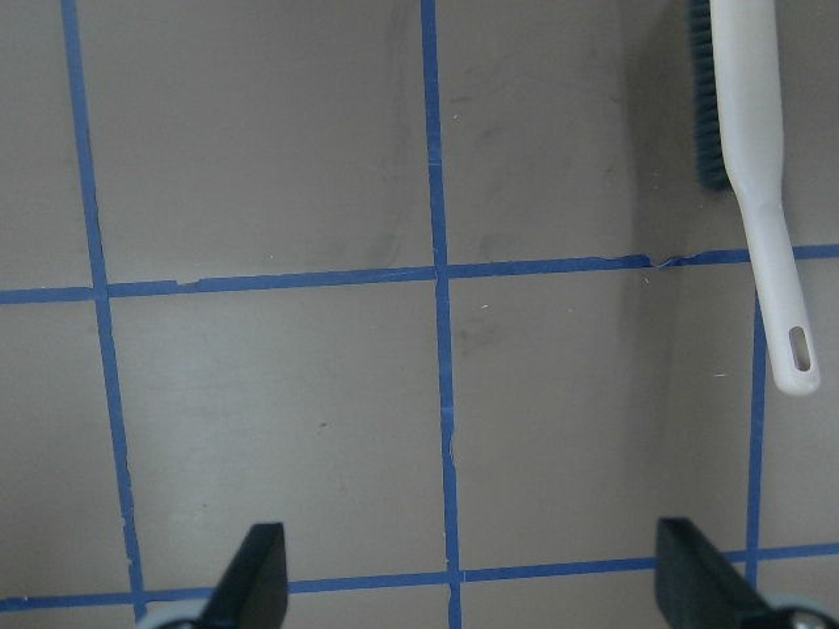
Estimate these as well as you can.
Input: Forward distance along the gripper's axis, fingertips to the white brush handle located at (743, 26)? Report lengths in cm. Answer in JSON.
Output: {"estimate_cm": 23}
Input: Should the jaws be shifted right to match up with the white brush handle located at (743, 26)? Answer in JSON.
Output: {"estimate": true}
